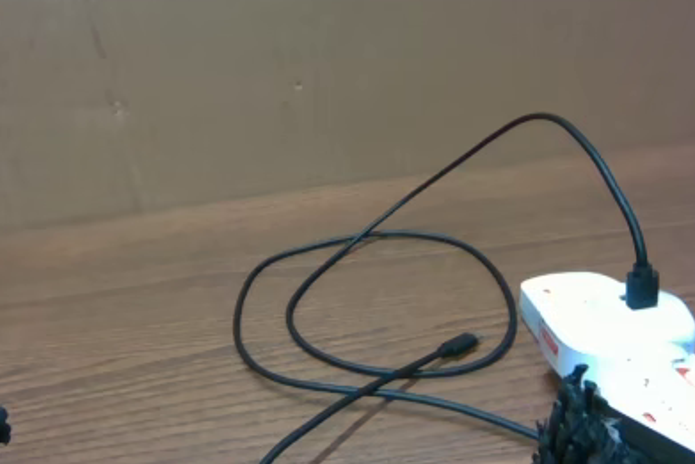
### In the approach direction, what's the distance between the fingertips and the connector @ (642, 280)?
6.7 inches.

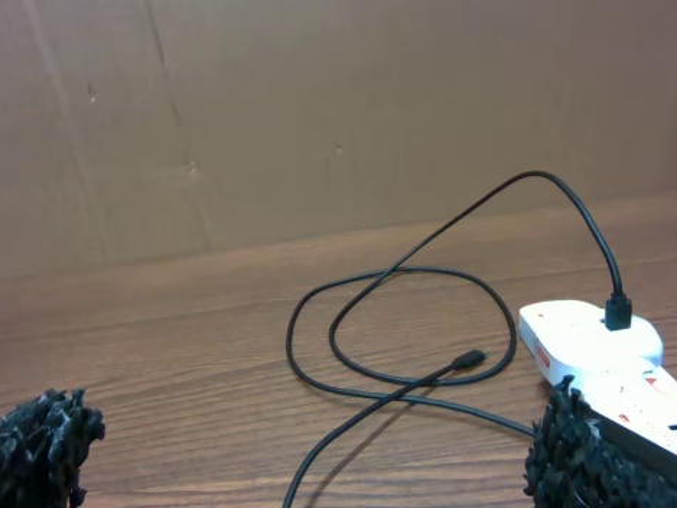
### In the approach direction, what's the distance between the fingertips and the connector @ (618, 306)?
6.7 inches.

